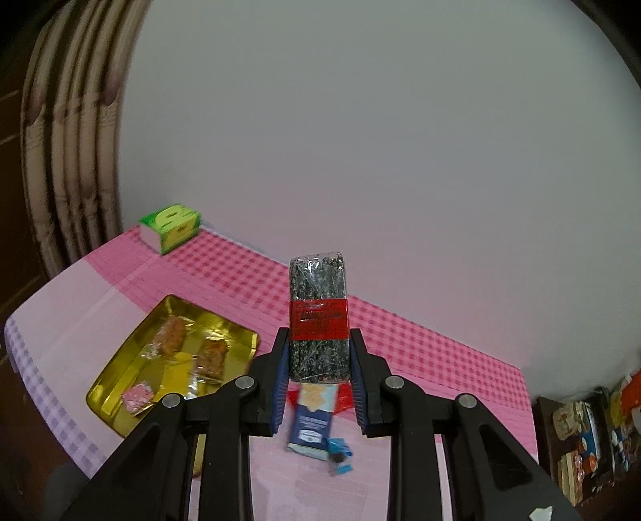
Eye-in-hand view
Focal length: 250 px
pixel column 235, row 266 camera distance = 54 centimetres
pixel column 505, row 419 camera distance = 37 centimetres
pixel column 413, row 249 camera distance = 49 centimetres
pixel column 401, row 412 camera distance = 6 centimetres
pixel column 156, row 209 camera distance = 65 centimetres
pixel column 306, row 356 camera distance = 11 centimetres
